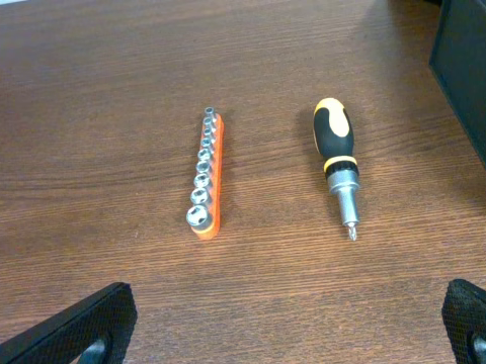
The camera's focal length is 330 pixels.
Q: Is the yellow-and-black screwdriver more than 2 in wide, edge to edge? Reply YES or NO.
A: NO.
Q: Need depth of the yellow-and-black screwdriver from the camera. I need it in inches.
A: 9.8 in.
